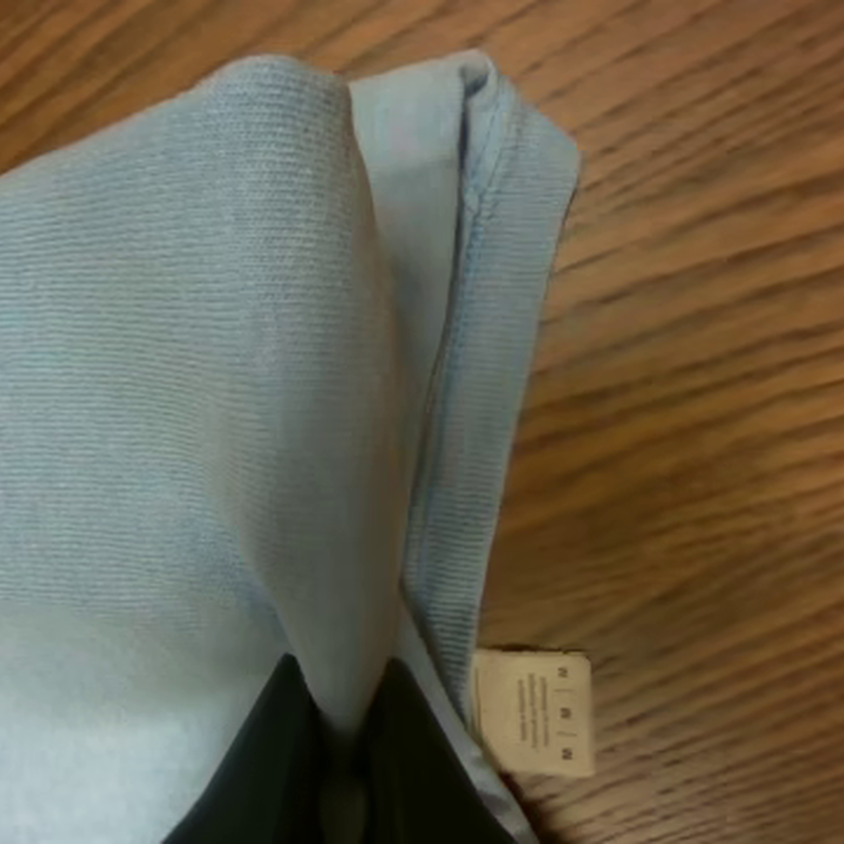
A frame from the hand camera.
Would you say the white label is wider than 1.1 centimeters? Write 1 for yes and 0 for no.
1
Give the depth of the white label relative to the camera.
About 16.0 centimeters
